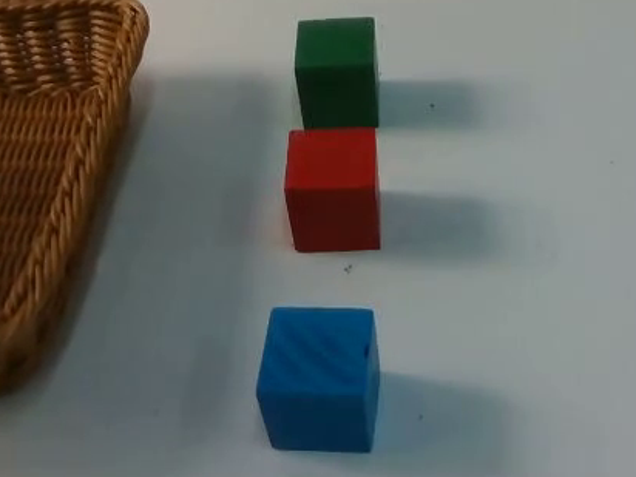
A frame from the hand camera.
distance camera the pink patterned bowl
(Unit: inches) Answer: Not in this picture.
Where in the image can you see the blue cube? Answer: (318, 378)
